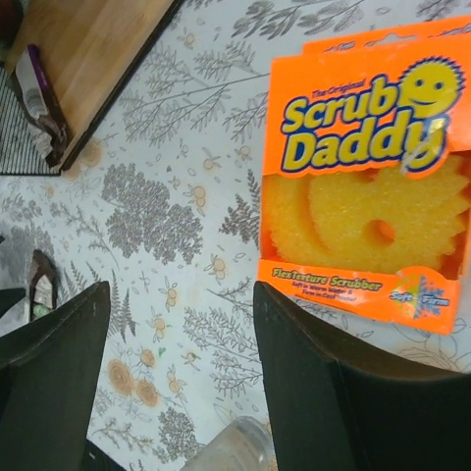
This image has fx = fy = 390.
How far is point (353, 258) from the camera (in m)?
0.202
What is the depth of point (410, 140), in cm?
17.6
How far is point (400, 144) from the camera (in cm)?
17.9
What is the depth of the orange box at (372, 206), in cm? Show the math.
Real size ≈ 13.2 cm
Endpoints: (363, 315), (387, 44)
Size in pixels = sqrt((387 - 363)^2 + (315 - 44)^2) = 272 px
Distance = focal length * real size / size in pixels = 390 * 13.2 / 272 = 18.9 cm
